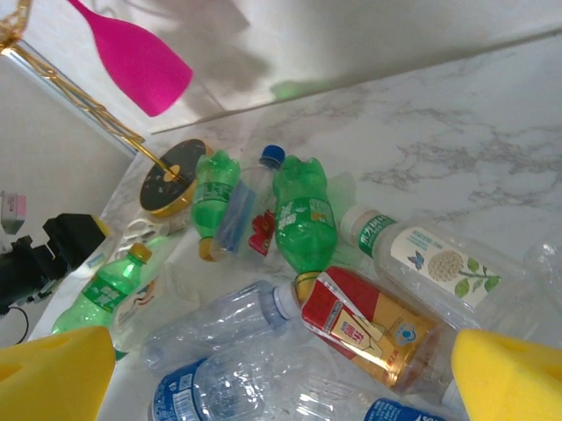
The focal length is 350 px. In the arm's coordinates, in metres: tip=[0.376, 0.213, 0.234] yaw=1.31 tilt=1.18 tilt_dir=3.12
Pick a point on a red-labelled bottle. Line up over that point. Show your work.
Red-labelled bottle: pixel (363, 329)
Where the gripper would land: below the picture
Gap right in the picture ≈ -0.024 m
Gap up in the picture ≈ 0.060 m
Picture right, in the arm's axes = (cos(yaw), sin(yaw)) = (cos(1.31), sin(1.31)) = (0.258, 0.966)
Picture up, in the arm's axes = (-sin(yaw), cos(yaw)) = (-0.966, 0.258)
Move = gap right × picture right + gap up × picture up = -0.024 × (0.258, 0.966) + 0.060 × (-0.966, 0.258) = (-0.064, -0.008) m
Goal = tip + move = (0.376, 0.213) + (-0.064, -0.008) = (0.312, 0.205) m
Distance to move = √((-0.064)² + (-0.008)²) = 0.064 m
Lined up to begin with (within 0.02 m)? 0.064 ≥ 0.02, so no
